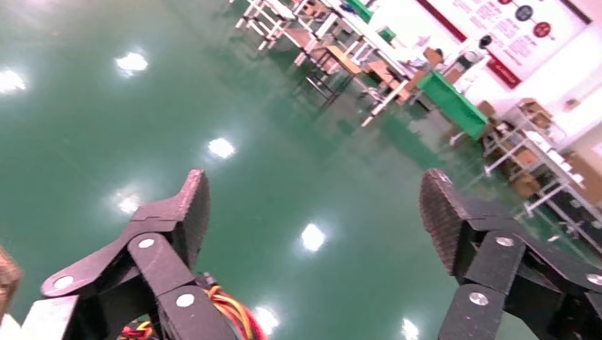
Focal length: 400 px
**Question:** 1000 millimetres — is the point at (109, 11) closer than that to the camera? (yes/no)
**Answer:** No

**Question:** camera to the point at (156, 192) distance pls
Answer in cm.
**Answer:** 184.8 centimetres.

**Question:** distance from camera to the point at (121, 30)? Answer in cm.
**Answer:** About 247.9 centimetres.

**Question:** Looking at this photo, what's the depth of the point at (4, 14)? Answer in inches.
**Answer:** That's 75.1 inches.

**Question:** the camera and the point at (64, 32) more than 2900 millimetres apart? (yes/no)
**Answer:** No

